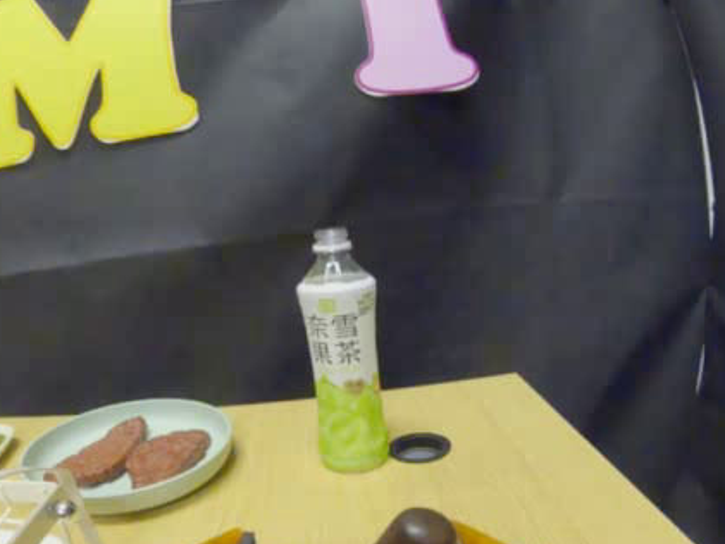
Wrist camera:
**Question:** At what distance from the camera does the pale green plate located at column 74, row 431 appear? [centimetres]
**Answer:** Approximately 50.4 centimetres.

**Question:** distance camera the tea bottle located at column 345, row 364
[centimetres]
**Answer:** Approximately 40.8 centimetres.

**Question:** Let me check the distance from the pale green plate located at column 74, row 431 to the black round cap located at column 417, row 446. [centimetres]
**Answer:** Approximately 35.4 centimetres.

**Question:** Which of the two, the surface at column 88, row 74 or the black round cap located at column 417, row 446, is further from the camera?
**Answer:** The surface at column 88, row 74.

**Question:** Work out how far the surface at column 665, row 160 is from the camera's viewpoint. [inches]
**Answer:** Approximately 28.0 inches.

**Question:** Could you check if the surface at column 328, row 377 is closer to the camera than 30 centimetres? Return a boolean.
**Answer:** False

